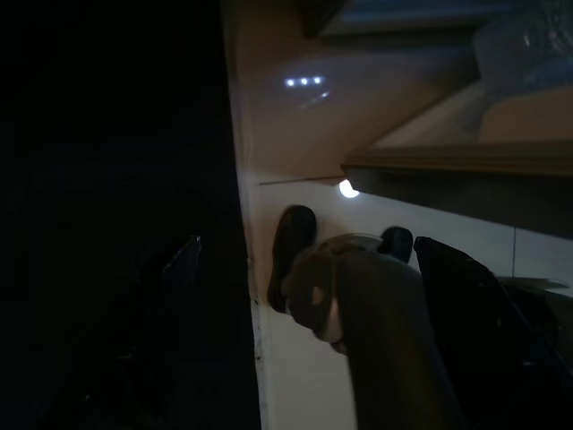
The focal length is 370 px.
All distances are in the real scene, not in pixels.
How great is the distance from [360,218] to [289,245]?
0.460 ft

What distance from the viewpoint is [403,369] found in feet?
0.337

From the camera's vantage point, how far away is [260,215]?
609mm

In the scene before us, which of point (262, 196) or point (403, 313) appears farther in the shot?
point (262, 196)

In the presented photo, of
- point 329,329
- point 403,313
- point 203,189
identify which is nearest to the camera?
point 403,313

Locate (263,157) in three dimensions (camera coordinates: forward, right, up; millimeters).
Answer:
(598, -43, 93)

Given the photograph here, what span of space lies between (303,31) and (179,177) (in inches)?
11.89

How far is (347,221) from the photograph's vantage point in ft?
2.106

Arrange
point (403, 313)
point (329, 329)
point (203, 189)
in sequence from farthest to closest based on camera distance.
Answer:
point (203, 189)
point (329, 329)
point (403, 313)

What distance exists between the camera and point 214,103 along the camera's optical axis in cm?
56.6

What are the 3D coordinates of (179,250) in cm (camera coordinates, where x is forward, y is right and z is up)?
(9.6, -2.9, -1.0)

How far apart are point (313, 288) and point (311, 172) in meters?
0.339

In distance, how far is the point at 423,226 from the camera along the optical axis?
665mm

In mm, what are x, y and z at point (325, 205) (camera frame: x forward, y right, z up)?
(631, 61, 15)

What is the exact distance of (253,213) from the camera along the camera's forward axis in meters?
0.606

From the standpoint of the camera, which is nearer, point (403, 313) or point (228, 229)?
point (403, 313)

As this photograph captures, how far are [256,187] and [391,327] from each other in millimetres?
497

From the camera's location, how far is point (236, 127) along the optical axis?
0.580 meters

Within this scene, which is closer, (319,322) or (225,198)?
(319,322)

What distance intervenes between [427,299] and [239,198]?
0.510 metres

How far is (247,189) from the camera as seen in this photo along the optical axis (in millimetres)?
597

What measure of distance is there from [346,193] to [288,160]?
116mm

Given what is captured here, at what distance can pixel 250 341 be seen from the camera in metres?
0.629
